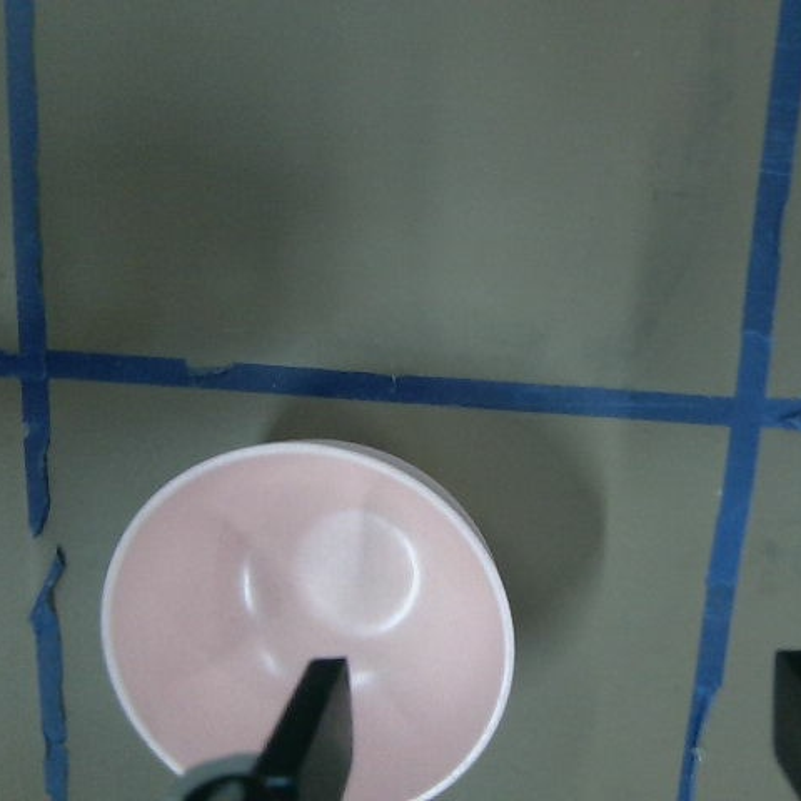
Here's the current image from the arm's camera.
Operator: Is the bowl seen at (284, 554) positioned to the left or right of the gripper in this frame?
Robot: left
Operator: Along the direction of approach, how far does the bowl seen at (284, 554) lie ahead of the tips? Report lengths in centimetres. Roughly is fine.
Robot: 11
